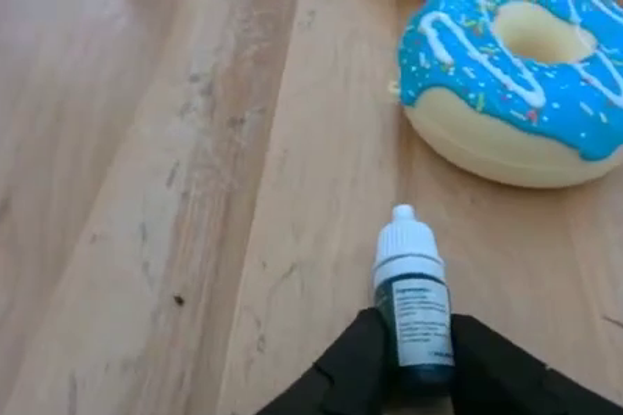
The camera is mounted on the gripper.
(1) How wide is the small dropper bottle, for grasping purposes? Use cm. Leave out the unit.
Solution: 1.7
